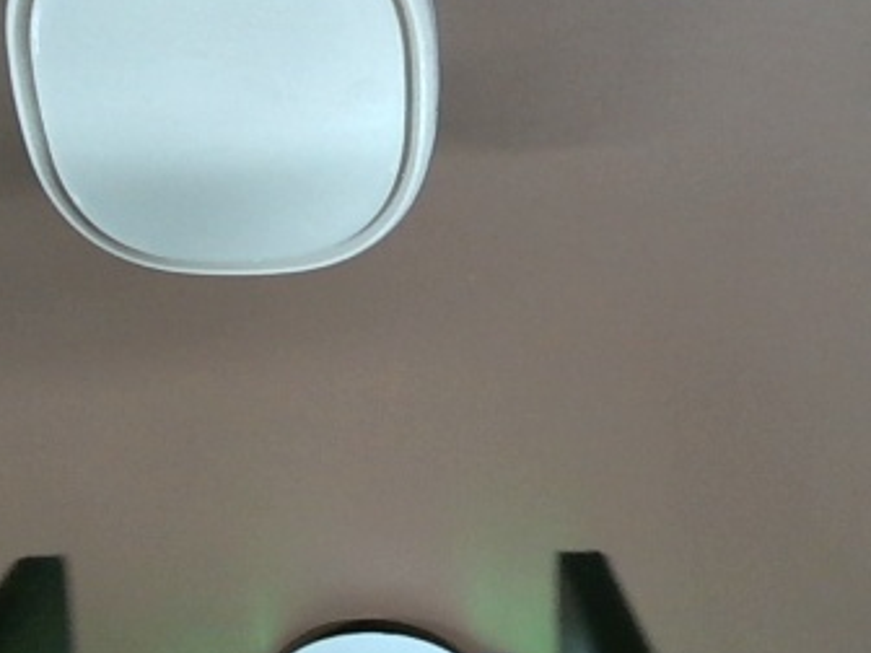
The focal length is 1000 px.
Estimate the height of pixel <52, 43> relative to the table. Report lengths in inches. It's 5.6 in up.
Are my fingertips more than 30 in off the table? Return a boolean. False.
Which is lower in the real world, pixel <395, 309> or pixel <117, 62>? Pixel <395, 309> is lower.
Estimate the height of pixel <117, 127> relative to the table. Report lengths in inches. Its height is 5.6 in.
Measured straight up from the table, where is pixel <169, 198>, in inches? Its height is 5.6 in.
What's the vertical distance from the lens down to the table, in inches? It's 16.8 in up.
